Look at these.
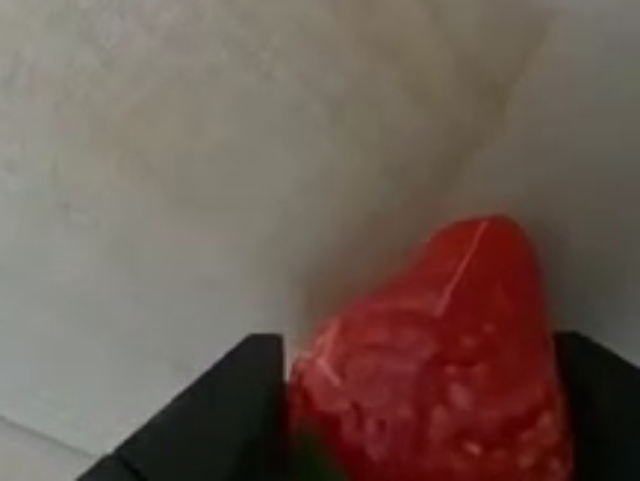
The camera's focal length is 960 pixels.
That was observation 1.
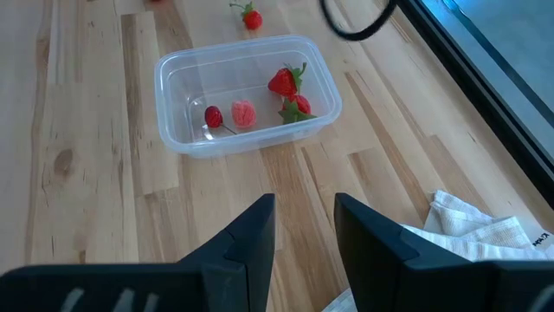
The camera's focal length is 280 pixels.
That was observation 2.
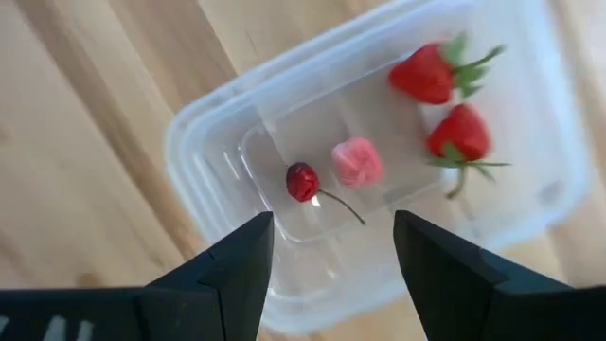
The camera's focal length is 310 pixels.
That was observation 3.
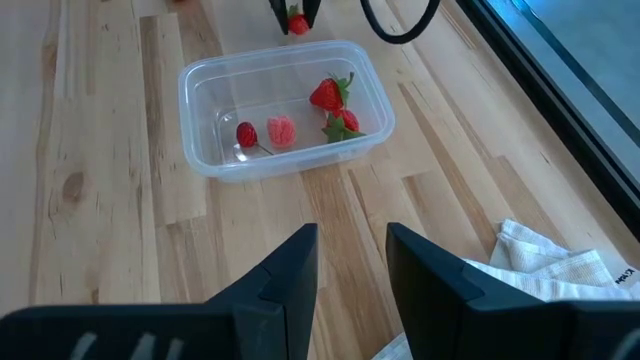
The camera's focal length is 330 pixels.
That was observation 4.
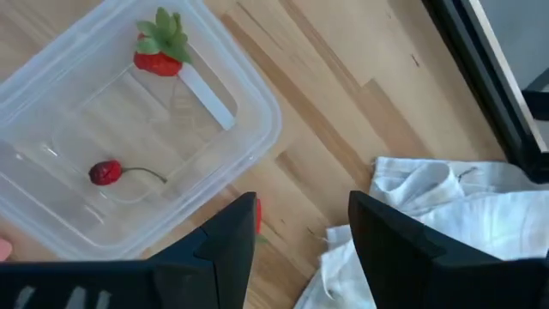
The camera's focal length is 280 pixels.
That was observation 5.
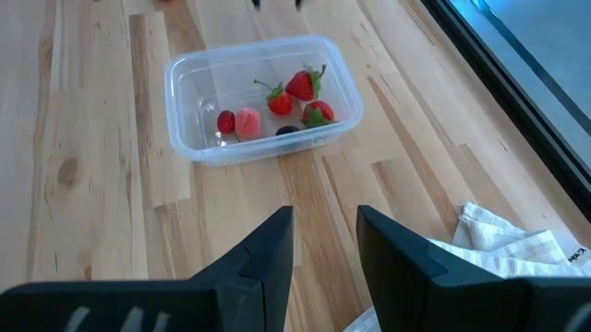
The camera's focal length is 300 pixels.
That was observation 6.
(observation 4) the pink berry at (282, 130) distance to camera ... 0.31 m
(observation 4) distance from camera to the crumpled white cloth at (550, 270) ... 0.26 m
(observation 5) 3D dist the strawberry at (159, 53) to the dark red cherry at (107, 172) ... 0.10 m
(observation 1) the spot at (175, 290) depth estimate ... 0.11 m
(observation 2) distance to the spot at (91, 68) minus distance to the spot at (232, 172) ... 0.05 m
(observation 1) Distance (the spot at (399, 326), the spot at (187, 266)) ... 0.03 m
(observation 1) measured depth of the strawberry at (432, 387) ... 0.09 m
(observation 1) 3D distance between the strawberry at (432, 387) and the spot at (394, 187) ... 0.03 m
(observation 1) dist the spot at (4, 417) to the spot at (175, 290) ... 0.03 m
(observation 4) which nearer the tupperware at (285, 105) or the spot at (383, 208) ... The spot at (383, 208)
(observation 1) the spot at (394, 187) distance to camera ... 0.11 m
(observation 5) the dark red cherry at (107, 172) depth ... 0.21 m
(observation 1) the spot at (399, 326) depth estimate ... 0.09 m
